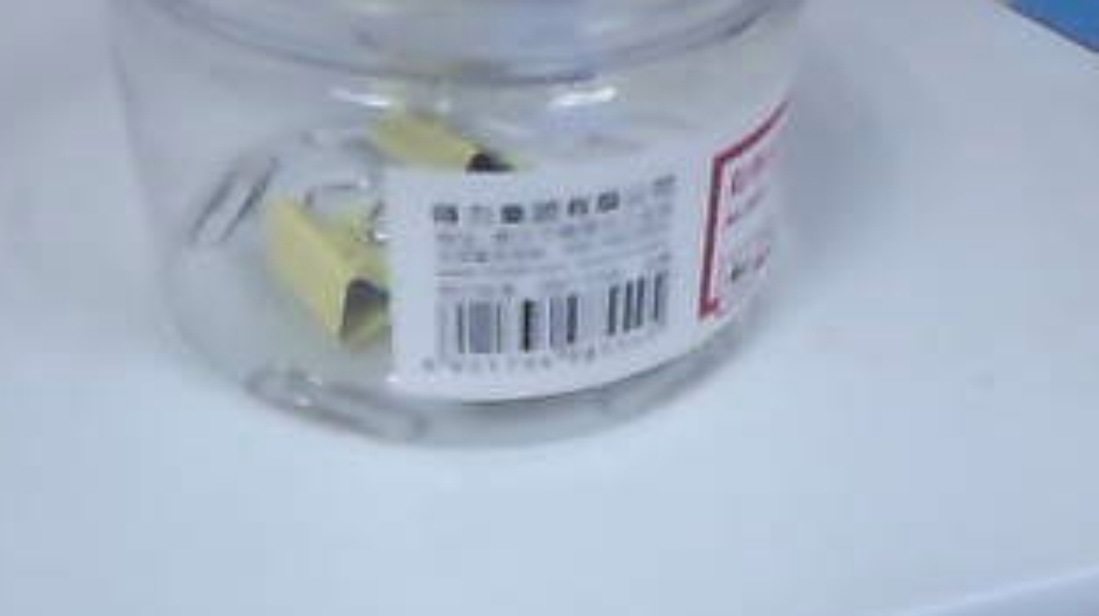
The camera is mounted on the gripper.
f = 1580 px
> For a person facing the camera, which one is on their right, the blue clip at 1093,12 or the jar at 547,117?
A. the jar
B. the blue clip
A
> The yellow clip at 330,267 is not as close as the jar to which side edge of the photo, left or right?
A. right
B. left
A
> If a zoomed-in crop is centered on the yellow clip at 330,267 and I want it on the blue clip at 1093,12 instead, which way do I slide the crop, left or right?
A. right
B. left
A
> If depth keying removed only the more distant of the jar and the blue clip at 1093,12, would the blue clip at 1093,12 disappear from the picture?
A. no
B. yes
B
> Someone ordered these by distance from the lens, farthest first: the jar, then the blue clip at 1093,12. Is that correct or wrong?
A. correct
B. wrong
B
